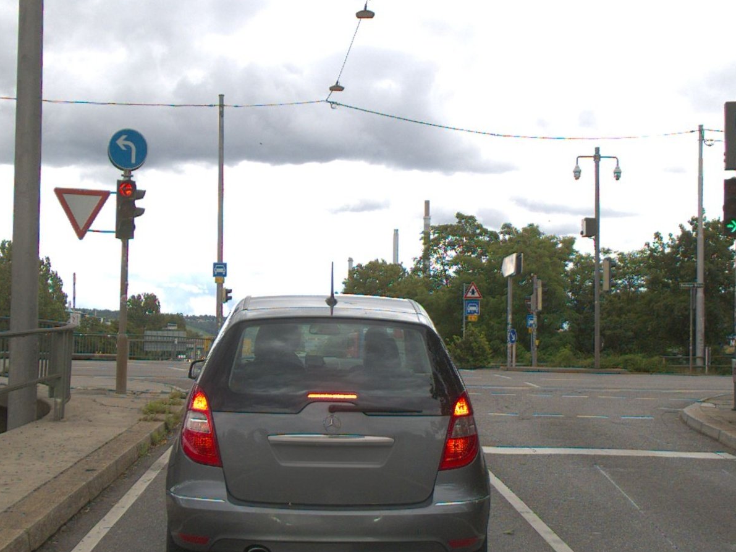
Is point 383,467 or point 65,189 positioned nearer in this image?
point 383,467

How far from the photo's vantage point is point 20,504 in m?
6.50

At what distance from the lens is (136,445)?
9.48 metres

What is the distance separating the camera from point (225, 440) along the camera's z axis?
16.6 ft

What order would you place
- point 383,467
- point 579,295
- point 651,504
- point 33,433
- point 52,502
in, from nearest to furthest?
point 383,467
point 52,502
point 651,504
point 33,433
point 579,295

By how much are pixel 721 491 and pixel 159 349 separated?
34457 mm

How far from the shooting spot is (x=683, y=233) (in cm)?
5039

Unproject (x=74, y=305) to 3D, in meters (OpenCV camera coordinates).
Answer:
(-11.93, 1.12, 40.23)

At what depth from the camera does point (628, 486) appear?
8.74 metres

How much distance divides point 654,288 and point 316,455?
1969 inches

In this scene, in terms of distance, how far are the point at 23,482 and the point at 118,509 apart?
28.8 inches

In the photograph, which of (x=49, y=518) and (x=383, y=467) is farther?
(x=49, y=518)

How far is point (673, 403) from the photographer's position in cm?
1814

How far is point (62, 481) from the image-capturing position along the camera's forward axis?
7.46 metres

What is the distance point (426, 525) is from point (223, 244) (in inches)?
1644

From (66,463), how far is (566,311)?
47621mm

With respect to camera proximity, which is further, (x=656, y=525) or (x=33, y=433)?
(x=33, y=433)

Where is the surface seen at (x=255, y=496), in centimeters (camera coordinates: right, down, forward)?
(-56, 105, 496)

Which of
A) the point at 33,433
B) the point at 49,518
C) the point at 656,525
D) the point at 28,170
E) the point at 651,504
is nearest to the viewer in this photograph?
the point at 49,518

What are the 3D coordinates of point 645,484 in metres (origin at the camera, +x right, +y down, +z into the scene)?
(2.54, 1.82, 9.15)

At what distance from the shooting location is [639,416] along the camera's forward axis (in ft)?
51.5

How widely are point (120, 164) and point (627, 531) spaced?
10.4 m

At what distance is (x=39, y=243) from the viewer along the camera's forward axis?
11504 mm
